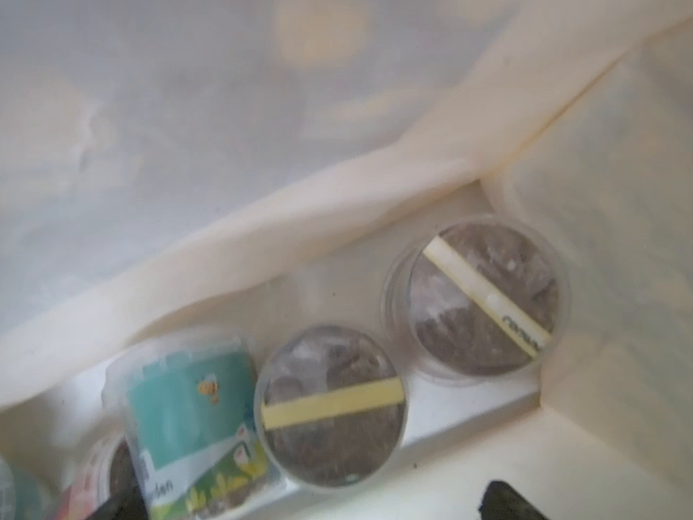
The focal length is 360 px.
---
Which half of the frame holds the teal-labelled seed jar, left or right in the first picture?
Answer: left
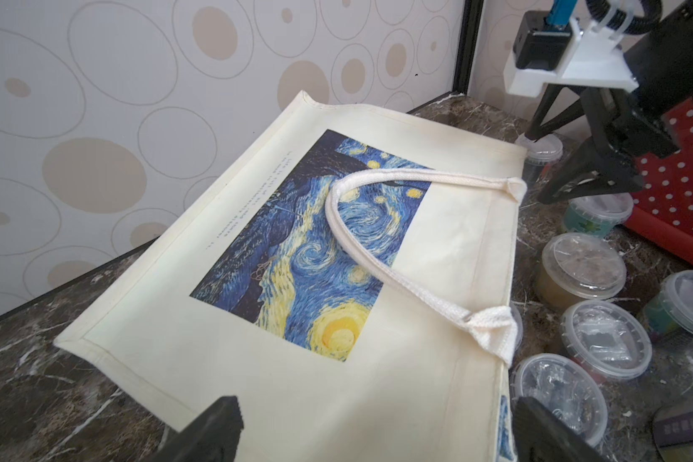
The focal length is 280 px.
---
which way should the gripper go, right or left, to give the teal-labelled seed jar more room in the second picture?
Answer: left
